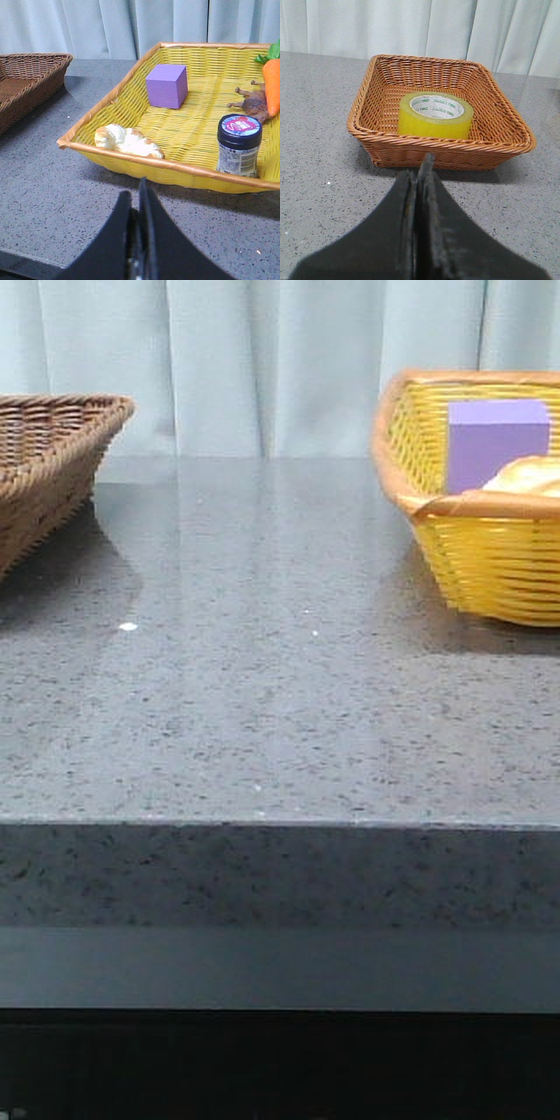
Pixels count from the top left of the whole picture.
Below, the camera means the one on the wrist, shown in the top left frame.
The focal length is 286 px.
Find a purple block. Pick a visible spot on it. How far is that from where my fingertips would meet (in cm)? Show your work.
Where the fingertips would meet: pixel (139, 212), depth ≈ 11.7 cm
Purple block: pixel (167, 85), depth ≈ 50.9 cm
Ahead = object depth − fingertip depth = 50.9 − 11.7 = 39.2 cm
Right of the fingertips ≈ 6.0 cm
Down from the fingertips ≈ -11.6 cm
Straight-line distance = √(ahead² + right² + down²) = √(39.2² + 6.0² + (-11.6)²) = 41.3 cm
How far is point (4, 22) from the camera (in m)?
0.910
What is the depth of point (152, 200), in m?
0.101
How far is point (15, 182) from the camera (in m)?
0.419
